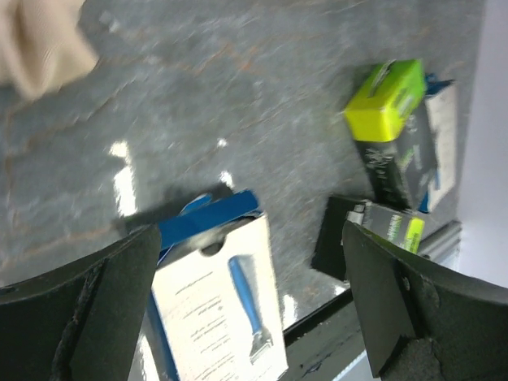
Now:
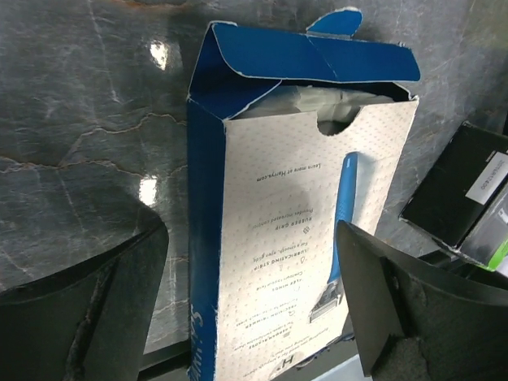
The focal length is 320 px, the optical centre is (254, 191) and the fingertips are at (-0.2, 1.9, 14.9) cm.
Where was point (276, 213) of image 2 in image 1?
[195, 306]
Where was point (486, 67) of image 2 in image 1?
[327, 159]
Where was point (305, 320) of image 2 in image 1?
[247, 364]
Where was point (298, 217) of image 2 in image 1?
[211, 303]
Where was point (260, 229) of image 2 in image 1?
[188, 318]
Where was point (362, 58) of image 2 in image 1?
[217, 212]
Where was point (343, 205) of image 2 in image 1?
[240, 286]
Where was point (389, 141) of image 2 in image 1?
[256, 242]
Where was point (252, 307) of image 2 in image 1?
[201, 365]
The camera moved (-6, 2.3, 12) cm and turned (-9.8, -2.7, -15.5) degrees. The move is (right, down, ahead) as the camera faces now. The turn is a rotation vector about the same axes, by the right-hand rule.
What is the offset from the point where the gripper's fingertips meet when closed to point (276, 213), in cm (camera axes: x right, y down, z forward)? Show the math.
In image 1: (195, 306)
Lens distortion: small
Corrected for the turn = (195, 306) rotated by (9.8, 2.7, 15.5) degrees = (192, 230)
Disparity in x = 192 - 276 = -84 px
Pixels from centre = 192 - 254 = -62 px
Depth = (focal length * move right - pixels from centre * move ahead) / disparity = (320 * (-6) - (-62) * 12) / (-84) = (-1920 - (-744)) / (-84) = -1176 / (-84) = 14.0 cm
Right of the camera = (x - centre x) * depth / focal length = (276 - 254) * 14.0 / 320 = 1.0 cm
Down from the camera = (y - centre y) * depth / focal length = (213 - 191) * 14.0 / 320 = 1.0 cm
Offset = (right, down, depth) - fingertips = (1.0, 1.0, 14.0) - (-0.2, 1.9, 14.9) = (1.2, -0.9, -0.9) cm
Would the fingertips close on that exact spot? maybe
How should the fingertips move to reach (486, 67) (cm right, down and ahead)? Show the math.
In image 1: (327, 159)
Lens distortion: small
Corrected for the turn = (327, 159) rotated by (9.8, 2.7, 15.5) degrees = (359, 126)
Disparity in x = 359 - 486 = -127 px
Pixels from centre = 359 - 254 = 105 px
Depth = (focal length * move right - pixels from centre * move ahead) / disparity = (320 * (-6) - 105 * 12) / (-127) = (-1920 - 1260) / (-127) = -3180 / (-127) = 25.0 cm
Right of the camera ≈ 18.4 cm
Down from the camera ≈ -9.9 cm
Offset = (right, down, depth) - fingertips = (18.4, -9.9, 25.0) - (-0.2, 1.9, 14.9) = (18.6, -11.8, 10.1) cm
Would the fingertips close on that exact spot? no
